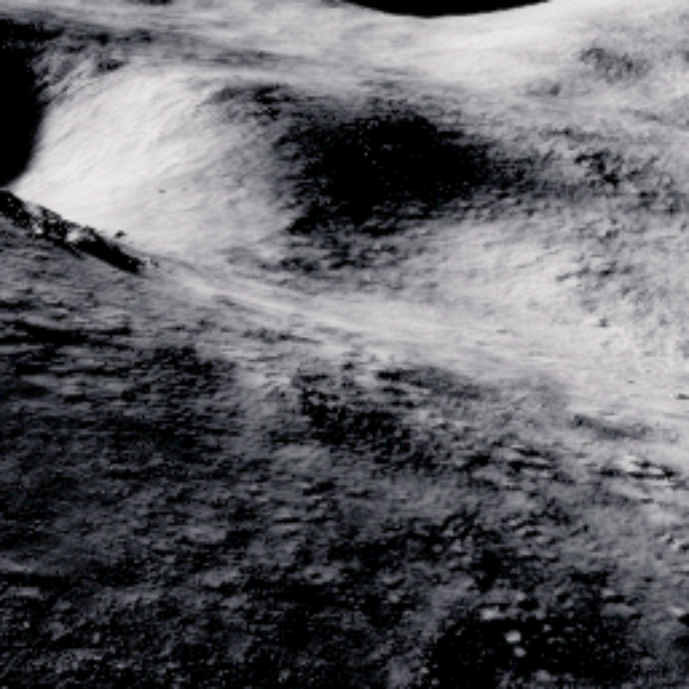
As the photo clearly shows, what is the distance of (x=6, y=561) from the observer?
433 inches

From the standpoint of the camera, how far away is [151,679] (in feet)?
35.2

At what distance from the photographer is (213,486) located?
1519cm

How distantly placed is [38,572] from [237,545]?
3.61 metres

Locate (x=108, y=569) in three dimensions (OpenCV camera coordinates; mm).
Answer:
(-3266, 3000, 11940)

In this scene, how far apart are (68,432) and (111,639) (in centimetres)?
431

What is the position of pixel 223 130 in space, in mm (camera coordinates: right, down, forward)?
(-11079, -19675, 76483)

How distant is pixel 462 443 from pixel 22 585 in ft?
43.5

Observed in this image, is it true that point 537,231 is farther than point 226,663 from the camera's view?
Yes

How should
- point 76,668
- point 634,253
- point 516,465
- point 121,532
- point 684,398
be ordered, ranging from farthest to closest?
point 634,253 → point 684,398 → point 516,465 → point 121,532 → point 76,668

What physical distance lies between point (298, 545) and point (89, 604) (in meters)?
4.41

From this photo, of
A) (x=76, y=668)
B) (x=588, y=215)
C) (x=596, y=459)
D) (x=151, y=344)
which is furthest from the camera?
(x=588, y=215)

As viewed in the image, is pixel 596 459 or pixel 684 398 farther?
pixel 684 398

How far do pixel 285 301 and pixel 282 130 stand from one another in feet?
134

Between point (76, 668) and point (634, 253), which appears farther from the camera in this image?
point (634, 253)

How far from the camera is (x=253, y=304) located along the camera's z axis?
104 feet

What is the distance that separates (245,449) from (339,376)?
751 centimetres

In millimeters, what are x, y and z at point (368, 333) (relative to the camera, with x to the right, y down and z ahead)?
(690, -630, 36259)

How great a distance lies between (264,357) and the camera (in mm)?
22883

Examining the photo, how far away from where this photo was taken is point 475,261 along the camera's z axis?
215ft

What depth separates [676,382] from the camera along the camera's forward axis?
154 feet

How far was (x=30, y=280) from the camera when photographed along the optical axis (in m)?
19.9

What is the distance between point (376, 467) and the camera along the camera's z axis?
19.0 m
